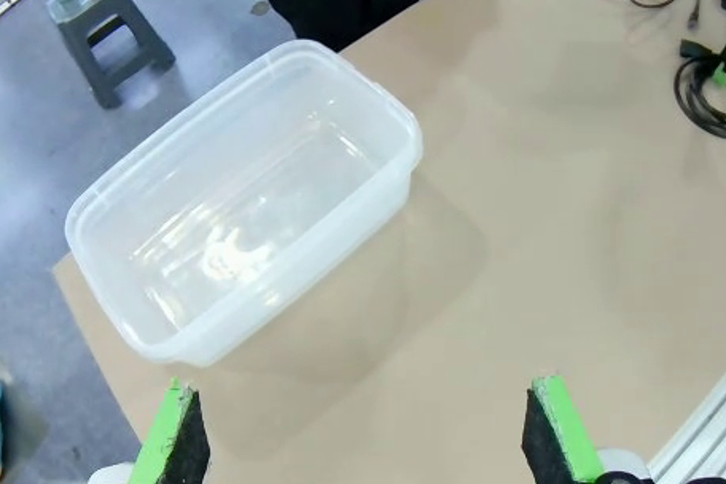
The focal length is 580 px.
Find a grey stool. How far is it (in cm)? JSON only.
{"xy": [89, 19], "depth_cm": 167.9}
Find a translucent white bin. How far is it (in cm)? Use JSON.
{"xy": [260, 187], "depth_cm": 64.3}
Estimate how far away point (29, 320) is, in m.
1.638
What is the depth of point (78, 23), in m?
1.655
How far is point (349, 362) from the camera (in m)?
0.549
